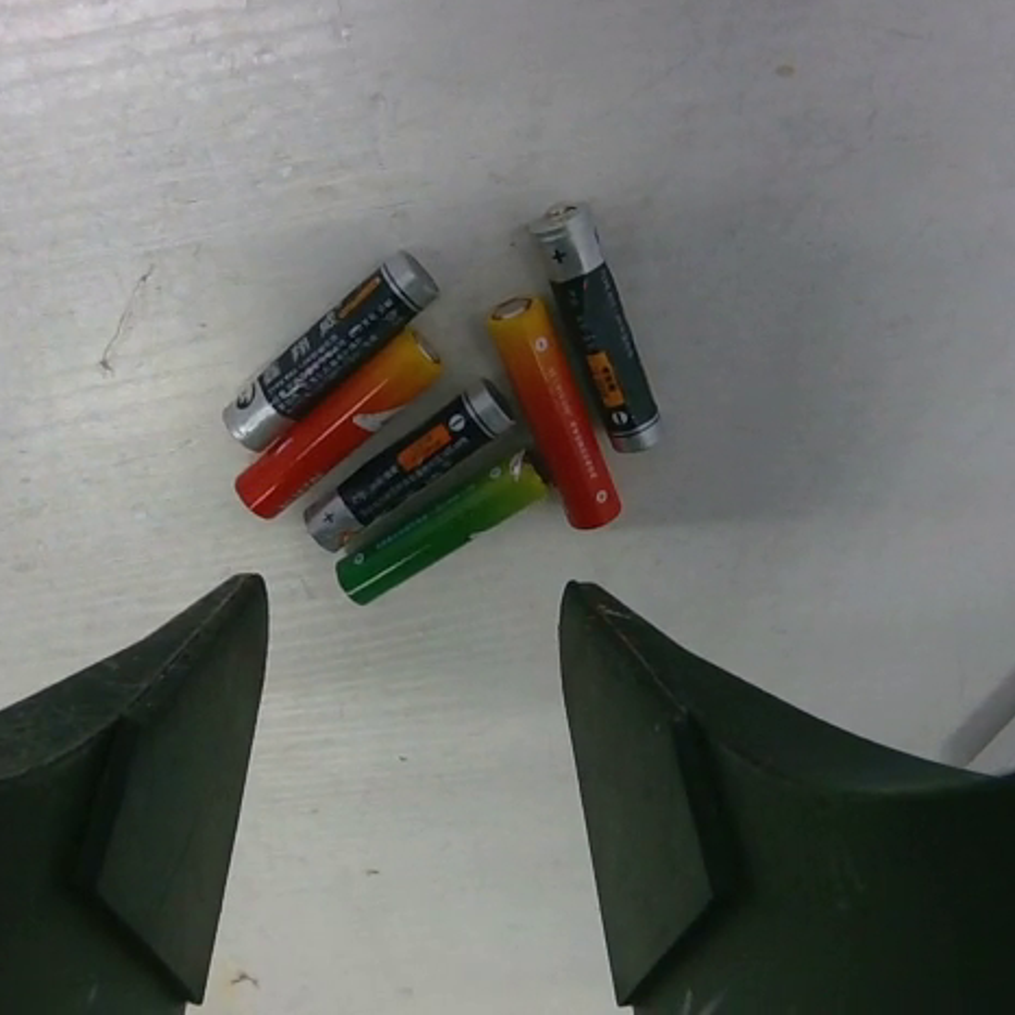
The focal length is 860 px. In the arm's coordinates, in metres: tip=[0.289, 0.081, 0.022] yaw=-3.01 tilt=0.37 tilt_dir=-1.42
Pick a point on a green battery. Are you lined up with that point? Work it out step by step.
Green battery: pixel (491, 497)
Spot straight below the gripper: (411, 566)
Error right in the image: about 0.014 m
Error up in the image: about 0.015 m
Image right, in the arm's axes = (cos(yaw), sin(yaw)) = (cos(-3.01), sin(-3.01)) = (-0.991, -0.131)
Image up, in the arm's axes = (-sin(yaw), cos(yaw)) = (0.131, -0.991)
Move = error right * image right + error up * image up = 0.014 * (-0.991, -0.131) + 0.015 * (0.131, -0.991) = (-0.012, -0.017) m
Target = tip + move = (0.289, 0.081) + (-0.012, -0.017) = (0.277, 0.064) m
Distance to move = sqrt((-0.012)^2 + (-0.017)^2) = 0.021 m
Lined up (within 0.02 m)? 0.021 >= 0.02, so no
